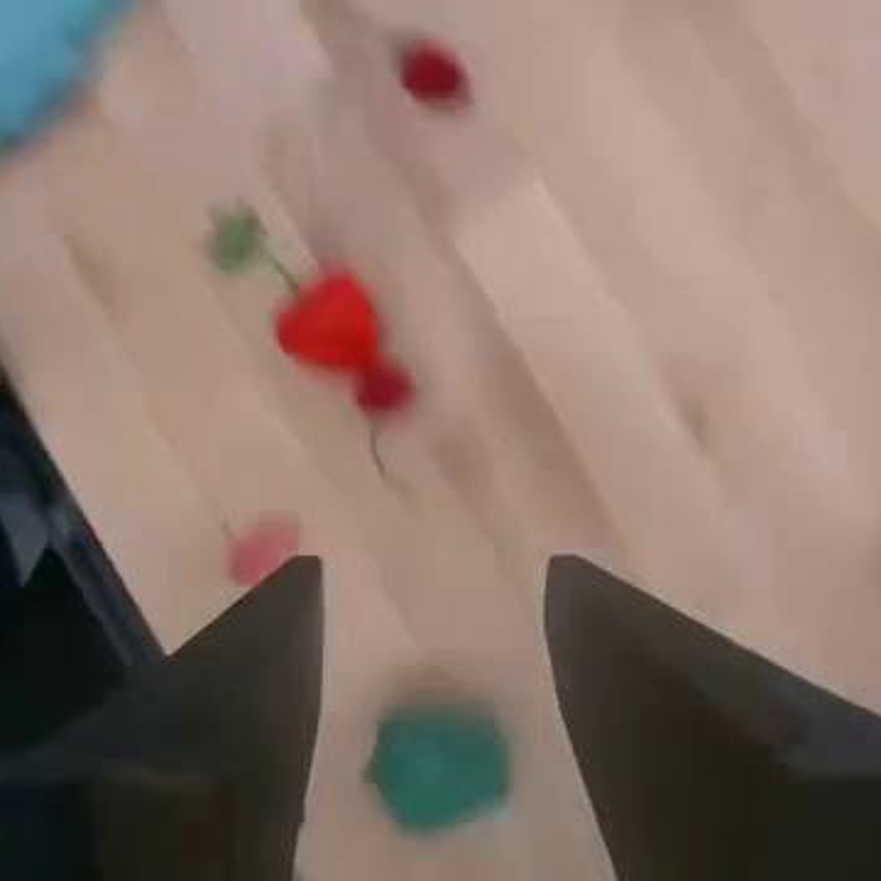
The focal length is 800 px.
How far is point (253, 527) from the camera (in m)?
0.346
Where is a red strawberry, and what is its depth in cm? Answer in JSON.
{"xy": [331, 329], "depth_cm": 30.3}
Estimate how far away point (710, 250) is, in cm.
30.5
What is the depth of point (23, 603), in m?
0.365
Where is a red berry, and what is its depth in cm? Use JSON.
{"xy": [434, 77], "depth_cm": 31.6}
